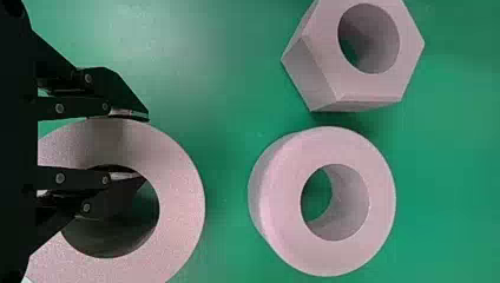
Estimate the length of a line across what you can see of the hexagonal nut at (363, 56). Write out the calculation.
True size: about 9.9 cm
Endpoints: (283, 56), (419, 56)
Size in the image = 419 - 283 = 136 px
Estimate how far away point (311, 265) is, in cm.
16.4
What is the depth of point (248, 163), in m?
0.21
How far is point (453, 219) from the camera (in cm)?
24.5
